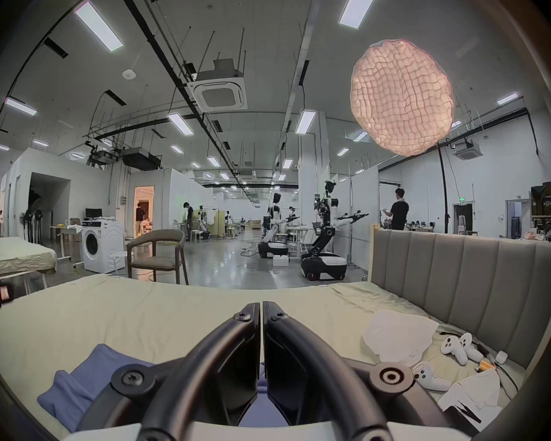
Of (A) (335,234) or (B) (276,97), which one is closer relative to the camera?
(A) (335,234)

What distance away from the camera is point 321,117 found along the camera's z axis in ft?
20.109

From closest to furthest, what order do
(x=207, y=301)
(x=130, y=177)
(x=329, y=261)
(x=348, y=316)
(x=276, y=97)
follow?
(x=348, y=316), (x=207, y=301), (x=329, y=261), (x=276, y=97), (x=130, y=177)

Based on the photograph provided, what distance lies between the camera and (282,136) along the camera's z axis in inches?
259.32

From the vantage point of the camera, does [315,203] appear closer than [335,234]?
No

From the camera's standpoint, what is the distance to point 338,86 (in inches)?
170.63

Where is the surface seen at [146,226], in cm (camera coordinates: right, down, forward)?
(-554.9, 22.3, 650.7)

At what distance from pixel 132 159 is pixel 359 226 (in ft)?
25.133

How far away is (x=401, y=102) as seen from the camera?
86.0 cm

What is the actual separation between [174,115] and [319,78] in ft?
13.351

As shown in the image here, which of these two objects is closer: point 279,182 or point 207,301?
point 207,301

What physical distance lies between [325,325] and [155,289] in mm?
911

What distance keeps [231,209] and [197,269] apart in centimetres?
507.8

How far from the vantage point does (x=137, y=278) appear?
7.085 feet

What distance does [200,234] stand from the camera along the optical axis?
6.913 m

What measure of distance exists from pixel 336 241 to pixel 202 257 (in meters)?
3.247

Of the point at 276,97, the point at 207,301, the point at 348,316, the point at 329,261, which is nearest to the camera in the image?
the point at 348,316

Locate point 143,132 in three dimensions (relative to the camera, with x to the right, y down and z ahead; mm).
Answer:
(-5379, -3725, 5612)

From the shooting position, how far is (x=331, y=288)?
1.002 m

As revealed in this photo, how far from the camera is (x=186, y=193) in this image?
738.1 centimetres

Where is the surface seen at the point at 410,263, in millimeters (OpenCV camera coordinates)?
(673, 205, 730)

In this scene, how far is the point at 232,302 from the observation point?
806 mm

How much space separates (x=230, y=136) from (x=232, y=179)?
2.000 metres
